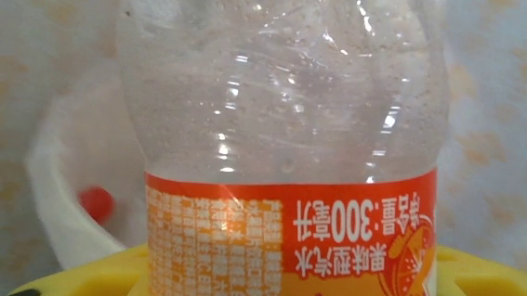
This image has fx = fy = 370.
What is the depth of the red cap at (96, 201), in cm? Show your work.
Actual size ≈ 3.0 cm
Edge pixels: (85, 190), (110, 215)
Size in pixels = √((110 - 85)² + (215 - 190)²) = 35 px
Depth = focal length · actual size / size in pixels = 370 · 3.0 / 35 = 31.7 cm
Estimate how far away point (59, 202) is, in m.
0.218
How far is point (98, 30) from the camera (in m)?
0.400
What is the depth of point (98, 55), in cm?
41.5
